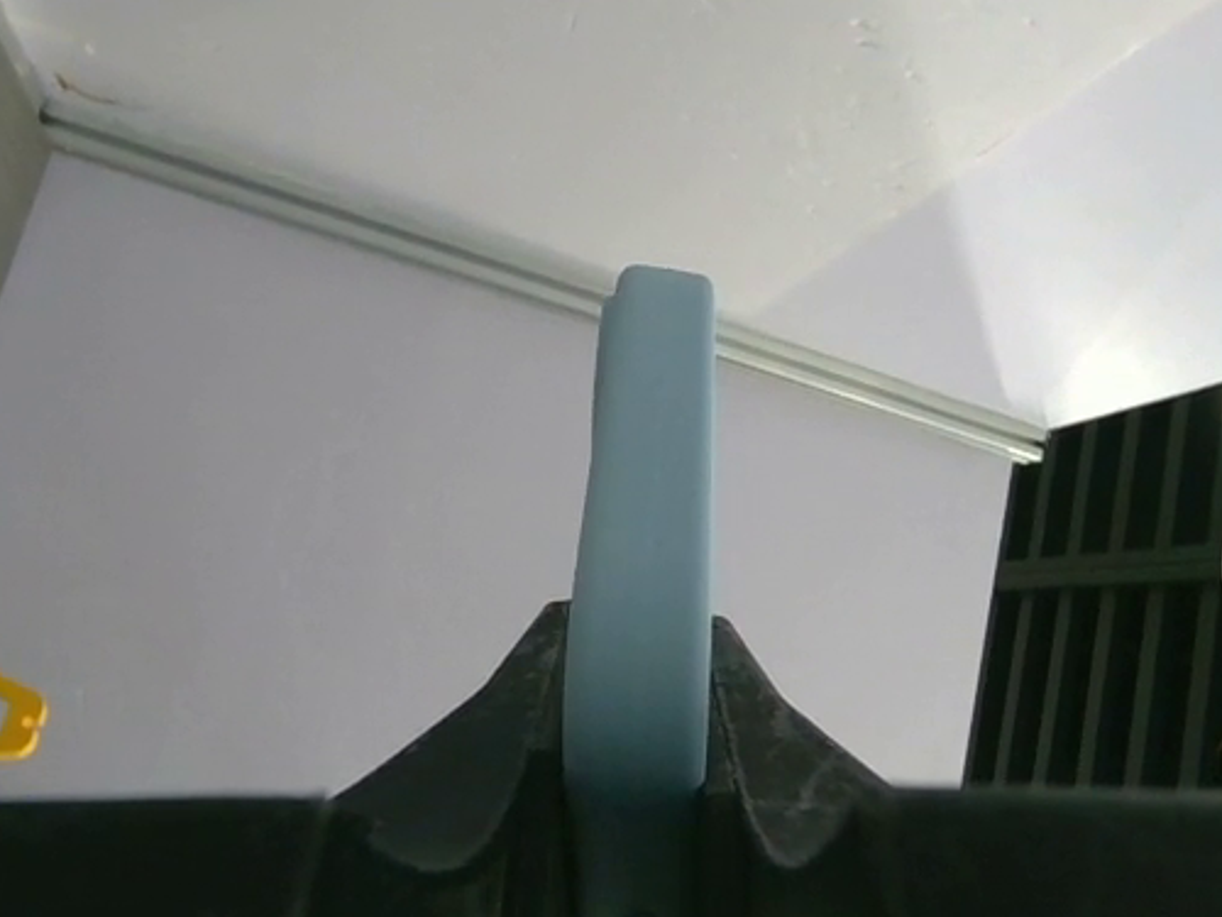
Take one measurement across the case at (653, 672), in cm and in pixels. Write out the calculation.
Physical size ~ 1.3 cm
Endpoints: (566, 669), (710, 674)
Size in pixels = sqrt((710 - 566)**2 + (674 - 669)**2) = 144 px
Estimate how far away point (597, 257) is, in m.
0.89
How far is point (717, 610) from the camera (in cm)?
97.7
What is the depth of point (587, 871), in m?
0.10
